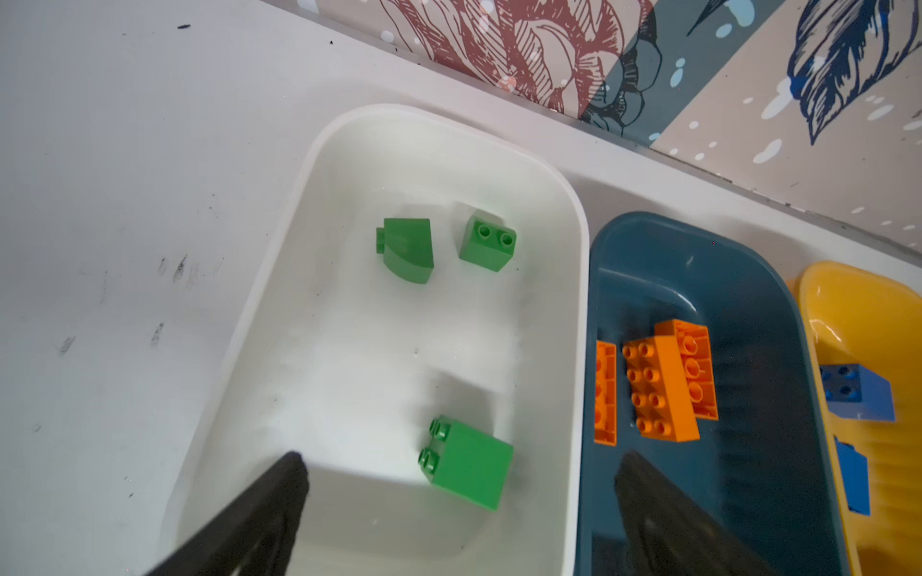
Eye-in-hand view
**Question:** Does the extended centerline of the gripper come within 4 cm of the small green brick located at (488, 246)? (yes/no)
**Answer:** Yes.

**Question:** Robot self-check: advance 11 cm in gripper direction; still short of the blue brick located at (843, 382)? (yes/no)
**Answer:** Yes.

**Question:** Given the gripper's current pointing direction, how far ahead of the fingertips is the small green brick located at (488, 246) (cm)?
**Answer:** About 14.0 cm.

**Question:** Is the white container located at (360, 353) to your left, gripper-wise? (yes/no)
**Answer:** Yes.

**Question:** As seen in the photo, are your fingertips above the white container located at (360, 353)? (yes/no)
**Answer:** No.

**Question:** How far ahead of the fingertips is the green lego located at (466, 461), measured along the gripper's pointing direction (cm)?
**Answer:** About 5.3 cm.

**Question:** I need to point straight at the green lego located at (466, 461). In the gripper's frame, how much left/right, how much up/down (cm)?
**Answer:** 0.5 cm to the right, 7.0 cm down.

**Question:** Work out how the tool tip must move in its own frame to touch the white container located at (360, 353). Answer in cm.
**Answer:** 6.1 cm to the left, 4.2 cm down, 10.3 cm forward.

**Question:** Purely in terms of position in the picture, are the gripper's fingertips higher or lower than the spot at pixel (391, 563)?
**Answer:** Higher.

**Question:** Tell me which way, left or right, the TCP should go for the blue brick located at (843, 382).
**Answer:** Right.

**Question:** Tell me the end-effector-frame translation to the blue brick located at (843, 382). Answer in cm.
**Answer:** 32.4 cm to the right, 10.5 cm down, 14.1 cm forward.

